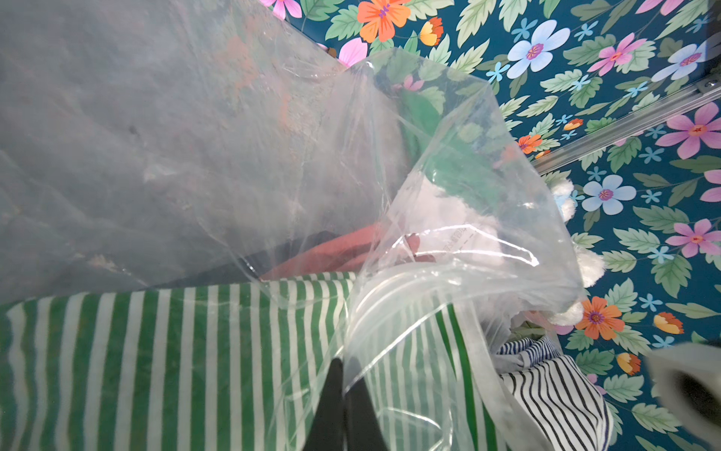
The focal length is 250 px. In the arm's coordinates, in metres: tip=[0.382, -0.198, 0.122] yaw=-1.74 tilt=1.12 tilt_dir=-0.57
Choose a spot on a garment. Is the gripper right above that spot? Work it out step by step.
Garment: at (552, 389)
Where the gripper would land: (252, 372)
Error right in the picture ≈ 0.370 m
Error up in the picture ≈ -0.019 m
Picture right, in the arm's axes = (cos(yaw), sin(yaw)) = (cos(-1.74), sin(-1.74)) = (-0.168, -0.986)
Picture up, in the arm's axes = (-sin(yaw), cos(yaw)) = (0.986, -0.168)
Move = error right · picture right + error up · picture up = 0.370 · (-0.168, -0.986) + (-0.019) · (0.986, -0.168) = (-0.081, -0.362) m
New position = tip + move = (0.382, -0.198) + (-0.081, -0.362) = (0.301, -0.560) m
Length of the move = √((-0.081)² + (-0.362)²) = 0.371 m
Lined up (within 0.02 m)? 0.371 ≥ 0.02, so no
